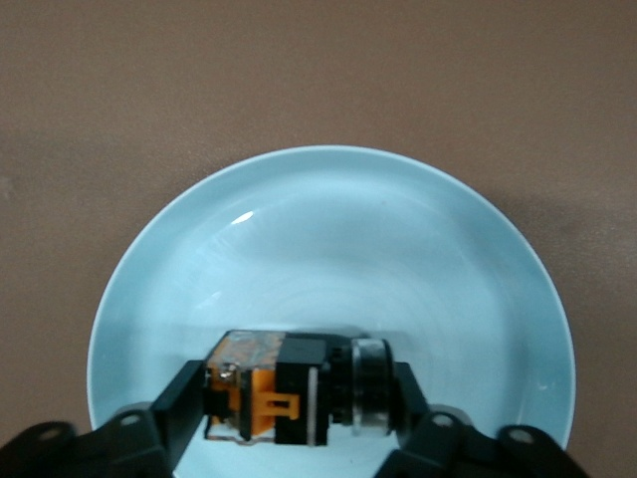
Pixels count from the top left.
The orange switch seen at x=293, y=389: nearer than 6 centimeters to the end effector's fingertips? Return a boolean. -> true
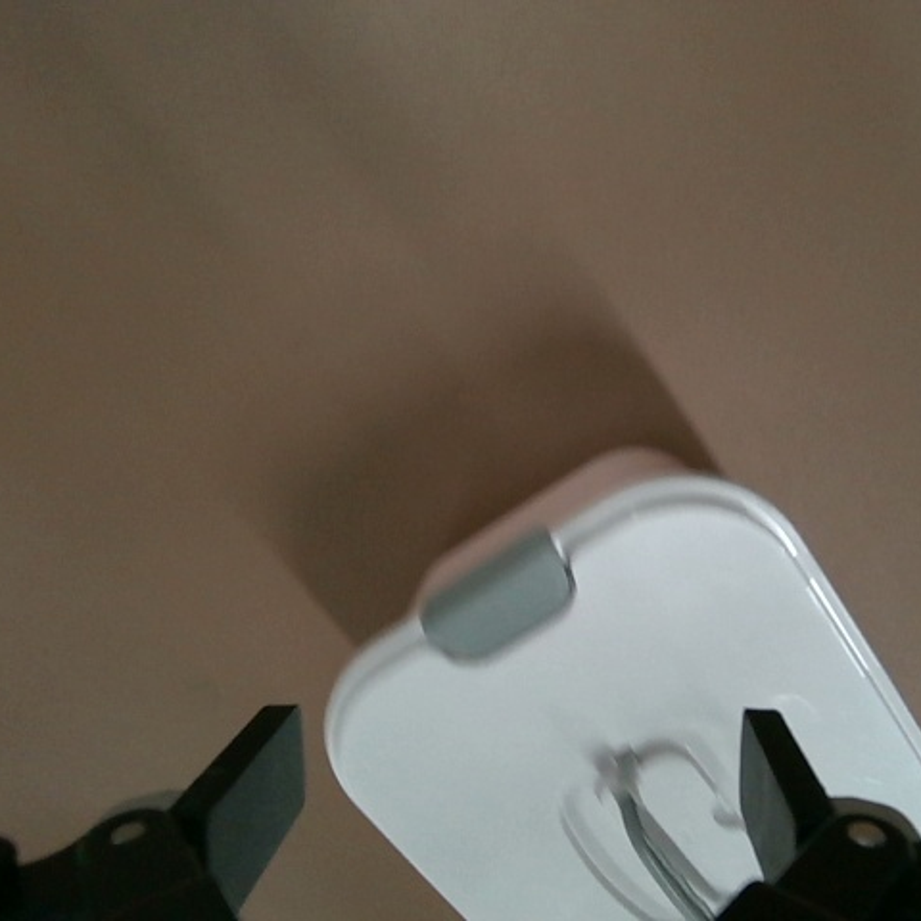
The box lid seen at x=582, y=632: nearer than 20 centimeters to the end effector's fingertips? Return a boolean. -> true
